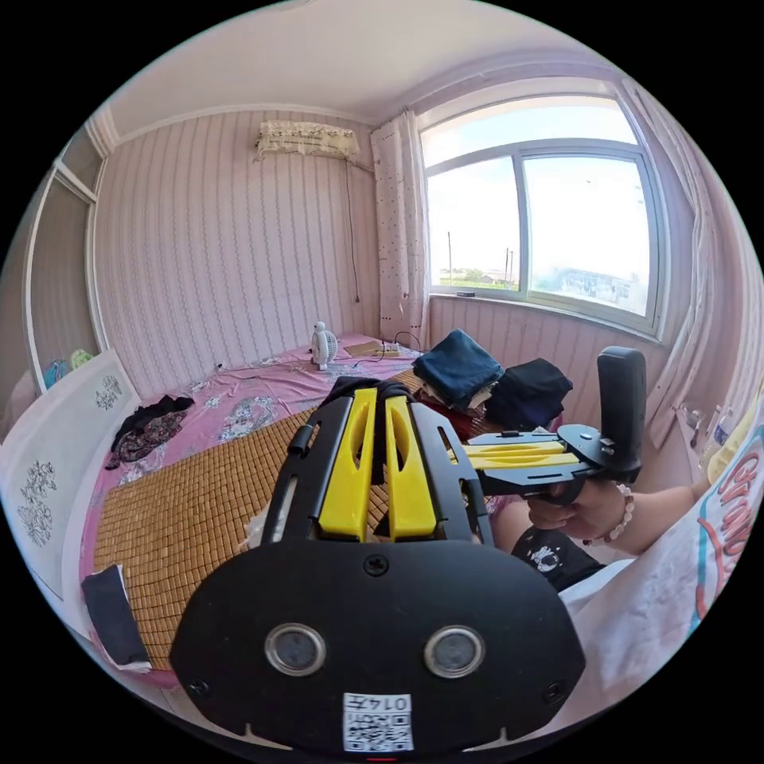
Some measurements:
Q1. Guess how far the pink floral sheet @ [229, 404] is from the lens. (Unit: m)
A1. 1.586 m

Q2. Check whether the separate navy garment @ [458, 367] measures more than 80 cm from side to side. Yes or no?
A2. no

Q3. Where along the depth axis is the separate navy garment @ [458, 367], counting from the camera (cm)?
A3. 105.9 cm

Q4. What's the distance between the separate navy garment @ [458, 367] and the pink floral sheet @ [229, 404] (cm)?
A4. 173.3 cm

